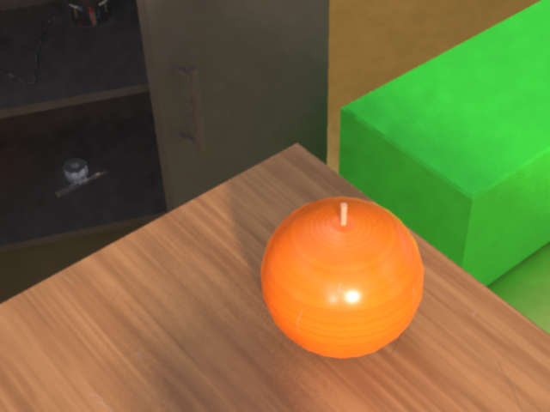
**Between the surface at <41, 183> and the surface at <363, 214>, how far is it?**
50.9 inches.

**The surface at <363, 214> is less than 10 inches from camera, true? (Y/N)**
N.

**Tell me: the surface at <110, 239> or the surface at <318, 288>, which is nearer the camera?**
The surface at <318, 288>.

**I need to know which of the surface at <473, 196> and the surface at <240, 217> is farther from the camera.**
The surface at <473, 196>.

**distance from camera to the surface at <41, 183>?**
63.0 inches.

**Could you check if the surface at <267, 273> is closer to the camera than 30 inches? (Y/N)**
Y.

